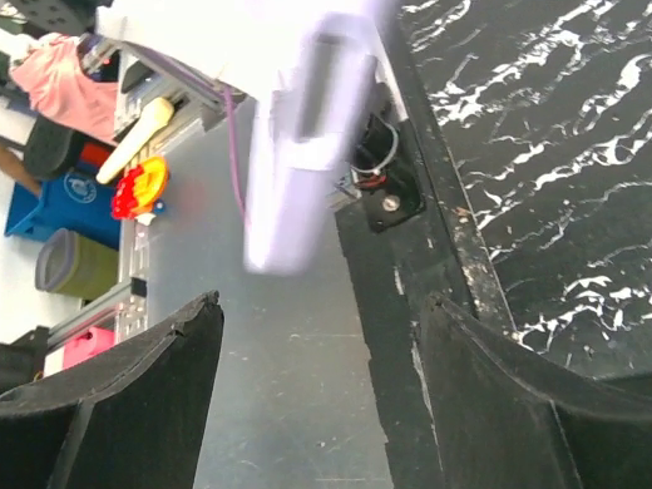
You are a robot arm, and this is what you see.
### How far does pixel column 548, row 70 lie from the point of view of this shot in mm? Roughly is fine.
488 millimetres

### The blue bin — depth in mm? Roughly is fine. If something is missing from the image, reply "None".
2096 millimetres

